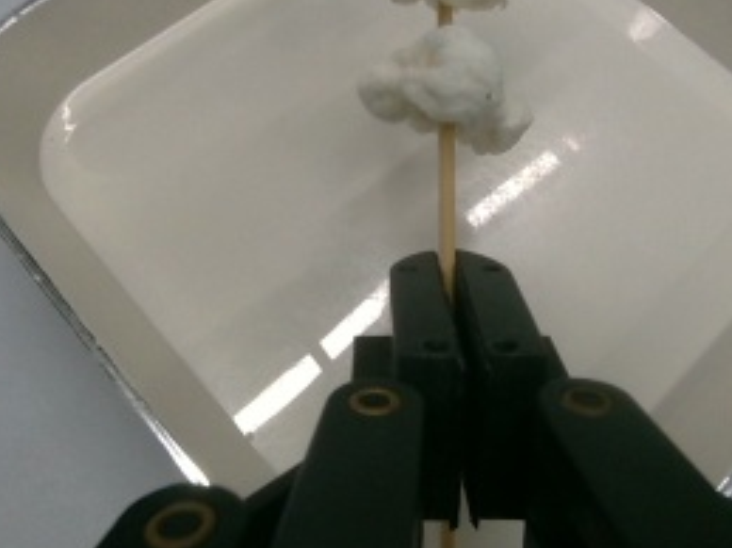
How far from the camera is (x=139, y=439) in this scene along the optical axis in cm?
11.2

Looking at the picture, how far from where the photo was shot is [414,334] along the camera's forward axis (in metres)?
0.082

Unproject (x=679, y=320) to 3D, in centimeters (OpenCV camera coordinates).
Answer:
(6.2, 0.9, 12.0)

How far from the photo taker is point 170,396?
0.341 feet

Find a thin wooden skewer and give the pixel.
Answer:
(445, 204)

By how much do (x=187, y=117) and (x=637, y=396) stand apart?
0.108 m

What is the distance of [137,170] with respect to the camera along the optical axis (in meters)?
0.128

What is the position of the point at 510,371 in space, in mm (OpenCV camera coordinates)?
(18, 12, 74)

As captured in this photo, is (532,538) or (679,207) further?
(679,207)

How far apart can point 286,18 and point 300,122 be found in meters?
0.029

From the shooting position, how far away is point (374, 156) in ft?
0.427

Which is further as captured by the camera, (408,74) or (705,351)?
(705,351)

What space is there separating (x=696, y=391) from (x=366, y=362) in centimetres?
7.1

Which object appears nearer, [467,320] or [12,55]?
[467,320]

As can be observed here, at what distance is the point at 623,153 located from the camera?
0.132m

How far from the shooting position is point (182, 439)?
0.311 feet

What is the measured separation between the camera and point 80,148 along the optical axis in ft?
0.426

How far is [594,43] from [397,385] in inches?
4.28
